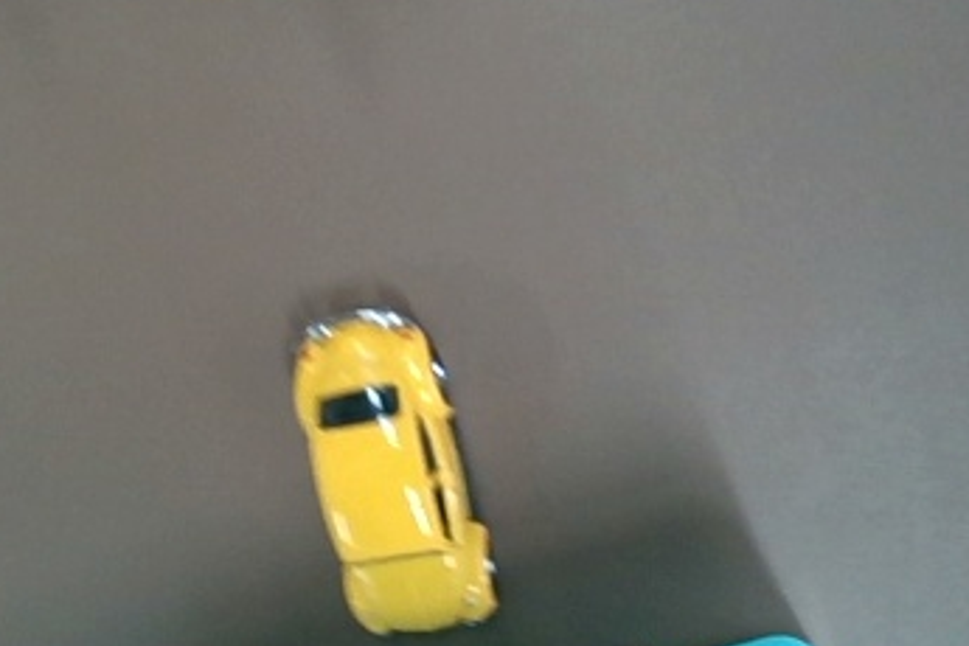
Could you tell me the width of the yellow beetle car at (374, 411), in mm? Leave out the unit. 45
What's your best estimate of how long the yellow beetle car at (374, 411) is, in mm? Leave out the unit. 105
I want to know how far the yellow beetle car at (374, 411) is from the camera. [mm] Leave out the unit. 325
